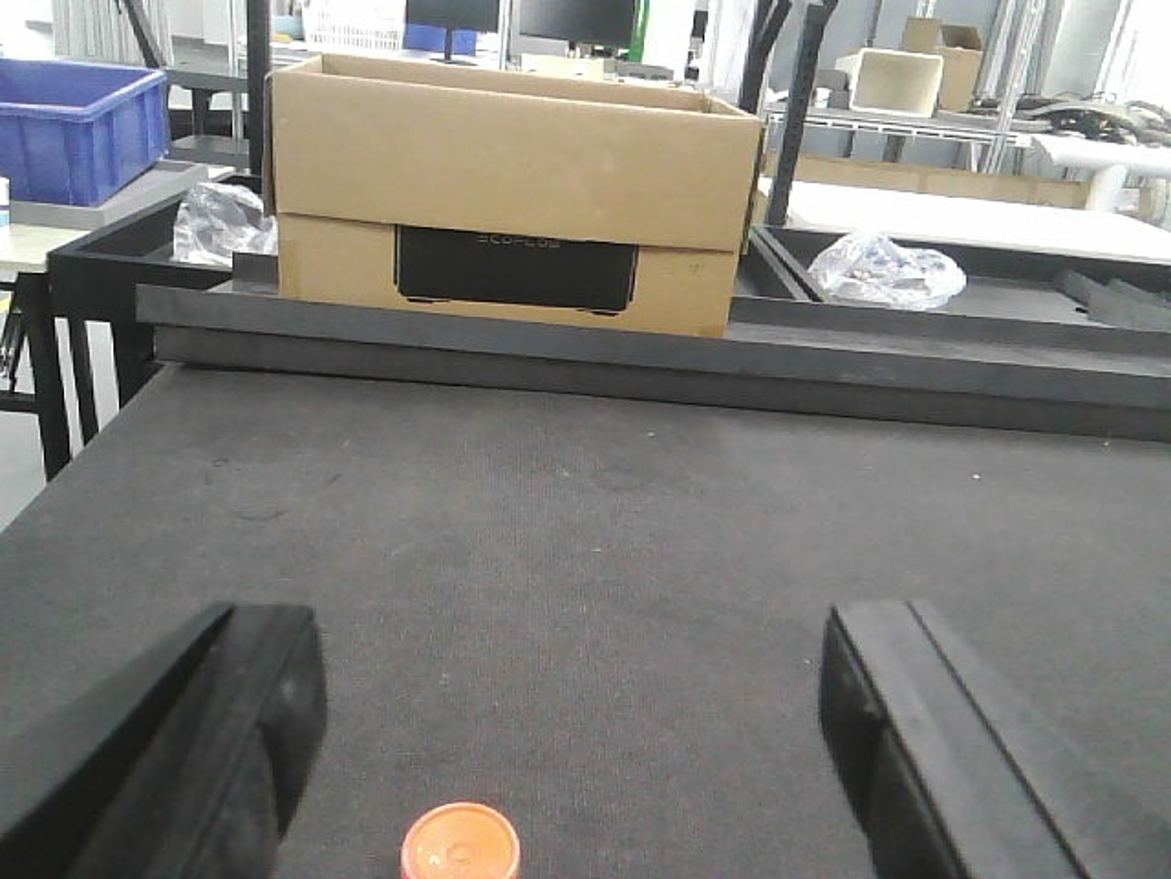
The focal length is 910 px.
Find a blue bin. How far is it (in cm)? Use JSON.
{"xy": [74, 129], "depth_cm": 134.9}
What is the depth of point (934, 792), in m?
0.078
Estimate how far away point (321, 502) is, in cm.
70.6
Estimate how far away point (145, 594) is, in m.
0.588
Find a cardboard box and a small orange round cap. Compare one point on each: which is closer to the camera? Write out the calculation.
Cardboard box: pixel (515, 193), depth ≈ 86.9 cm
Small orange round cap: pixel (461, 845), depth ≈ 35.7 cm
Comparison: 35.7 < 86.9
Closer to the camera: small orange round cap
